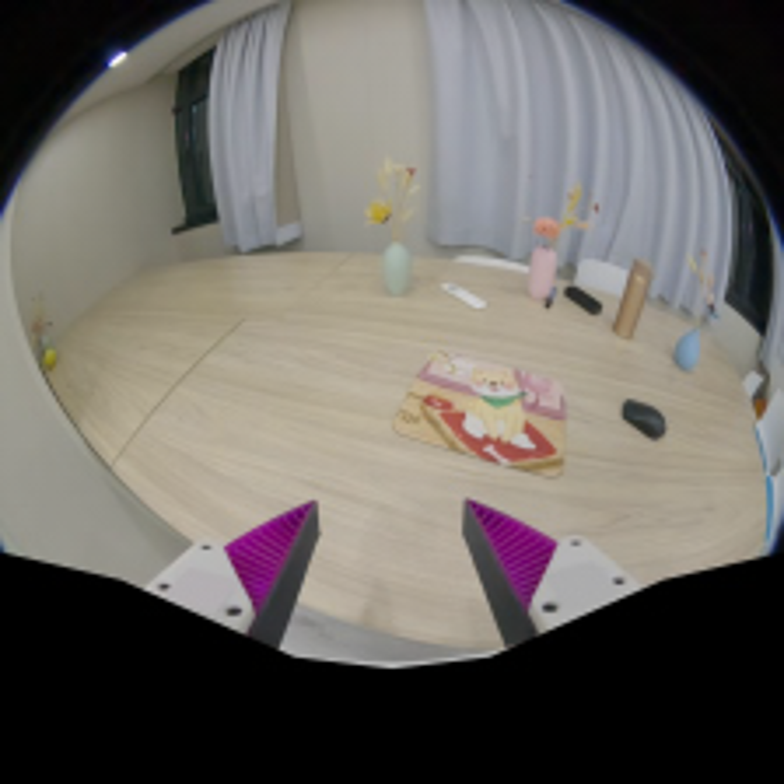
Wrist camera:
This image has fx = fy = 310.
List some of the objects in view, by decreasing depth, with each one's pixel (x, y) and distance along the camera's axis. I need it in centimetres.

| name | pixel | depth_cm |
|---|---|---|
| white chair | [593, 274] | 107.9 |
| black remote control | [575, 295] | 72.9 |
| white remote control | [470, 299] | 71.2 |
| green vase | [397, 264] | 66.7 |
| pink vase | [544, 264] | 65.8 |
| artificial flower | [379, 211] | 59.2 |
| artificial flower | [547, 229] | 57.2 |
| brown cylinder | [638, 281] | 50.8 |
| cartoon dog mouse pad | [498, 414] | 44.9 |
| black computer mouse | [645, 418] | 39.4 |

